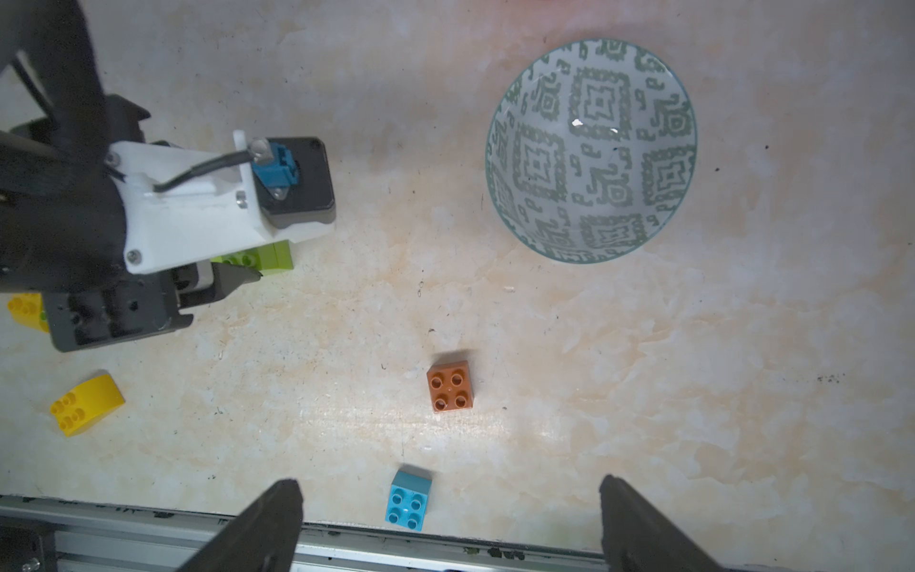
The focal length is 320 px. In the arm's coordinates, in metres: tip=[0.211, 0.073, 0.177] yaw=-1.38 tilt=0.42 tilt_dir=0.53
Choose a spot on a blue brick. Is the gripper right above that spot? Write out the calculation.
Blue brick: pixel (409, 499)
Where the gripper would land: (483, 355)
Error right in the picture ≈ -0.058 m
Error up in the picture ≈ -0.110 m
Picture right, in the arm's axes = (cos(yaw), sin(yaw)) = (cos(-1.38), sin(-1.38)) = (0.190, -0.982)
Picture up, in the arm's axes = (-sin(yaw), cos(yaw)) = (0.982, 0.190)
Move = error right × picture right + error up × picture up = -0.058 × (0.190, -0.982) + (-0.110) × (0.982, 0.190) = (-0.119, 0.036) m
Goal = tip + move = (0.211, 0.073) + (-0.119, 0.036) = (0.092, 0.109) m
Length of the move = √((-0.119)² + 0.036²) = 0.124 m
Lined up (within 0.02 m)? 0.124 ≥ 0.02, so no
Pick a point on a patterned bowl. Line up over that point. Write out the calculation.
Patterned bowl: pixel (591, 148)
Where the gripper would land: (483, 355)
Error right in the picture ≈ 0.071 m
Error up in the picture ≈ 0.139 m
Picture right, in the arm's axes = (cos(yaw), sin(yaw)) = (cos(-1.38), sin(-1.38)) = (0.190, -0.982)
Picture up, in the arm's axes = (-sin(yaw), cos(yaw)) = (0.982, 0.190)
Move = error right × picture right + error up × picture up = 0.071 × (0.190, -0.982) + 0.139 × (0.982, 0.190) = (0.150, -0.043) m
Goal = tip + move = (0.211, 0.073) + (0.150, -0.043) = (0.361, 0.030) m
Length of the move = √(0.150² + (-0.043)²) = 0.156 m
Lined up before the move (within 0.02 m)? 0.156 ≥ 0.02, so no
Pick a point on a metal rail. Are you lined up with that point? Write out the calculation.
Metal rail: pixel (148, 525)
Where the gripper would land: (483, 355)
Error right in the picture ≈ -0.332 m
Error up in the picture ≈ -0.176 m
Picture right, in the arm's axes = (cos(yaw), sin(yaw)) = (cos(-1.38), sin(-1.38)) = (0.190, -0.982)
Picture up, in the arm's axes = (-sin(yaw), cos(yaw)) = (0.982, 0.190)
Move = error right × picture right + error up × picture up = -0.332 × (0.190, -0.982) + (-0.176) × (0.982, 0.190) = (-0.236, 0.293) m
Goal = tip + move = (0.211, 0.073) + (-0.236, 0.293) = (-0.025, 0.366) m
Length of the move = √((-0.236)² + 0.293²) = 0.376 m
Lined up (within 0.02 m)? 0.376 ≥ 0.02, so no
